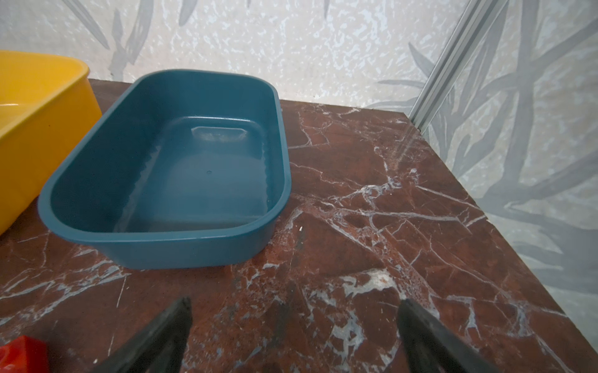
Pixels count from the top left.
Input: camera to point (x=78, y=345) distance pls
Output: About 5.4 inches
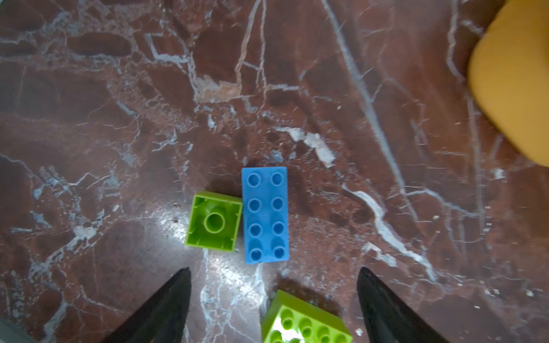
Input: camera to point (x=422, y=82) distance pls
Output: About 6.8 inches
